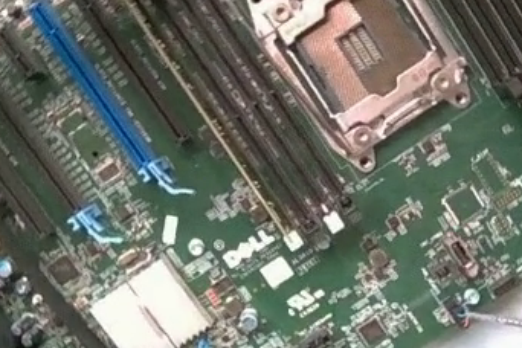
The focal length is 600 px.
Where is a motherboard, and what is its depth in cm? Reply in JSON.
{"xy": [220, 90], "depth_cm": 28.6}
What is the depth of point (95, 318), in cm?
29.7
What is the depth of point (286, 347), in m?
0.306
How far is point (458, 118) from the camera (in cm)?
29.6
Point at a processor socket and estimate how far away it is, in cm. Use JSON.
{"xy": [353, 37], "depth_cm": 28.8}
